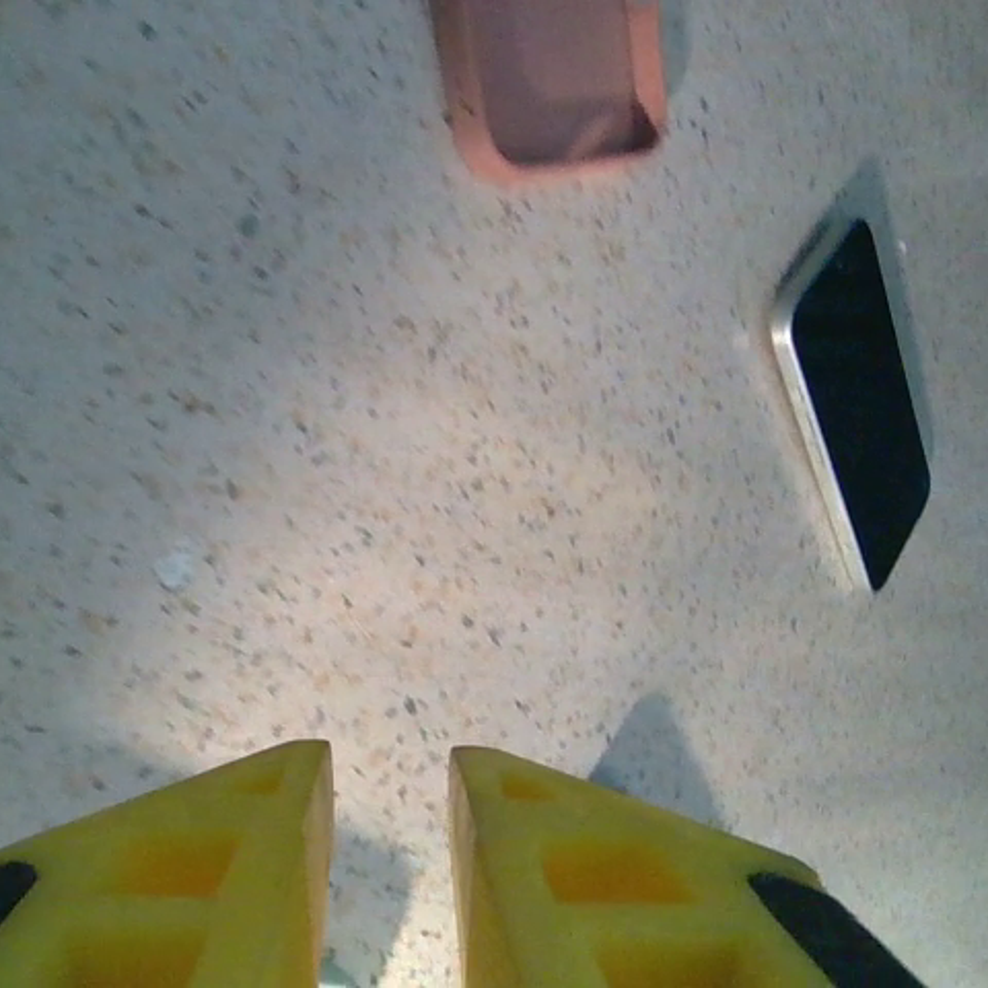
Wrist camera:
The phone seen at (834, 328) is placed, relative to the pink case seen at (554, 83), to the right in this shot.
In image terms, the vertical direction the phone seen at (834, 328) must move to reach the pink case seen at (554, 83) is up.
